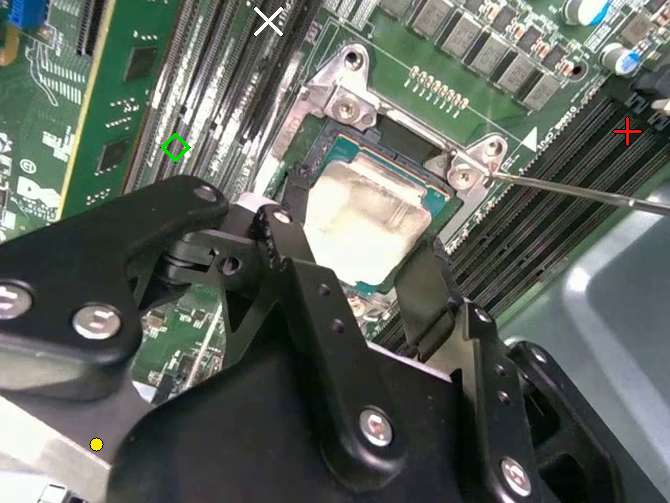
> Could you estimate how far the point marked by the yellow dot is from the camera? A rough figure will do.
The point marked by the yellow dot sits about 5 cm away.
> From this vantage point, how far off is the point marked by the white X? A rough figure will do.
I'd say 12 cm.
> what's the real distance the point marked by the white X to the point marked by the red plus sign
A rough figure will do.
About 12 cm, straight-line.
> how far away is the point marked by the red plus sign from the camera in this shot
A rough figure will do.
Roughly 13 cm from the viewpoint.
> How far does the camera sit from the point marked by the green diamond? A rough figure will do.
Depth: 14 cm.
